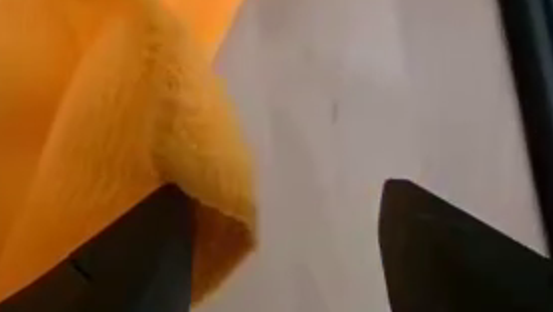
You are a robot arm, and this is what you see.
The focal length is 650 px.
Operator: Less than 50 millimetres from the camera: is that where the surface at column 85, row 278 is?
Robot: nope
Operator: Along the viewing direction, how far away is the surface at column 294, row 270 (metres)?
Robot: Around 0.159 metres.
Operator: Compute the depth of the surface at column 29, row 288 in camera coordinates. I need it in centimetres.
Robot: The camera is 6.6 centimetres from the surface at column 29, row 288.
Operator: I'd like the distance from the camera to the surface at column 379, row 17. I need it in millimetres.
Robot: Estimated at 185 millimetres.
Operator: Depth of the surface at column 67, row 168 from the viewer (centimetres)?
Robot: The depth is 11.3 centimetres.
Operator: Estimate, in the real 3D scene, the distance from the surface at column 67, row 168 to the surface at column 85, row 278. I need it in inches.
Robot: approx 1.9 inches
